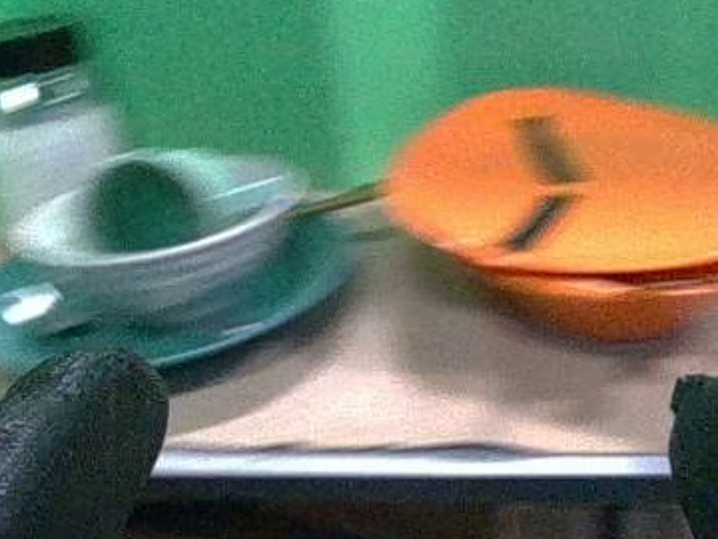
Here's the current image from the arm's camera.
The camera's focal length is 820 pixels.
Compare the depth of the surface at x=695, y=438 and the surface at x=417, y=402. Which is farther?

The surface at x=417, y=402

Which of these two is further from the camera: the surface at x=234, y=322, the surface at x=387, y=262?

The surface at x=387, y=262

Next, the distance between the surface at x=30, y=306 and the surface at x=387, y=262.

About 21.7 centimetres

